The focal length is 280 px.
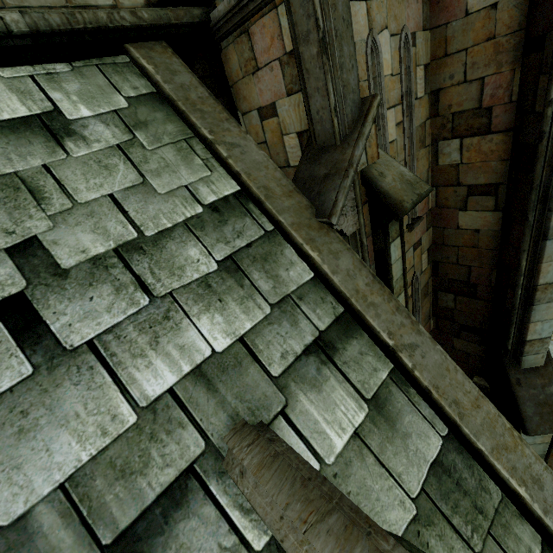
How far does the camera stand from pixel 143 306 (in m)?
2.40

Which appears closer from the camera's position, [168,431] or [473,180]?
[168,431]

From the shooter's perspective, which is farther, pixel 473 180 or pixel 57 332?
pixel 473 180

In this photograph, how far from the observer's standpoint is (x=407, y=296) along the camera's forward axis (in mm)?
4750

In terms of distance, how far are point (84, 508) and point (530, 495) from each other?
397 centimetres

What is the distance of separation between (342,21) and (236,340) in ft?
11.5

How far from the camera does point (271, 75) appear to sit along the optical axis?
394 centimetres

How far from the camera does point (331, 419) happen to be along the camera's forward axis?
8.36ft

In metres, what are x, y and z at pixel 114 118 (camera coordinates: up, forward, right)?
(1.77, 3.10, -1.81)

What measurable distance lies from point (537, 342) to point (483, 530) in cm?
475

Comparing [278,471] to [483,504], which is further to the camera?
[483,504]

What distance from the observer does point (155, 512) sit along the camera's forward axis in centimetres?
190

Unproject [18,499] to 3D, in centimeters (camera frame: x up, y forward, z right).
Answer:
(-138, 171, -159)

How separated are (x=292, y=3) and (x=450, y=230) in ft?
16.9

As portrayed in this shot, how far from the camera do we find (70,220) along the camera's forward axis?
2.49m

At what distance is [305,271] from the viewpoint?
311 centimetres

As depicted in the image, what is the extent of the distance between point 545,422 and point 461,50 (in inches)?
294

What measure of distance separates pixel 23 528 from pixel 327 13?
4899mm

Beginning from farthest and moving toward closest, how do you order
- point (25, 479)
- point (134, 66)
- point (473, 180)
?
point (473, 180)
point (134, 66)
point (25, 479)

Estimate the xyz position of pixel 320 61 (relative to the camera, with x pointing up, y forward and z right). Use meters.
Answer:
(2.42, 3.12, 0.49)

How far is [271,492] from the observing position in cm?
176

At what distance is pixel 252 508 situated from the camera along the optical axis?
2084 mm

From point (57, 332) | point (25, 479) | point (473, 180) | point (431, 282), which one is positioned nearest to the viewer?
point (25, 479)
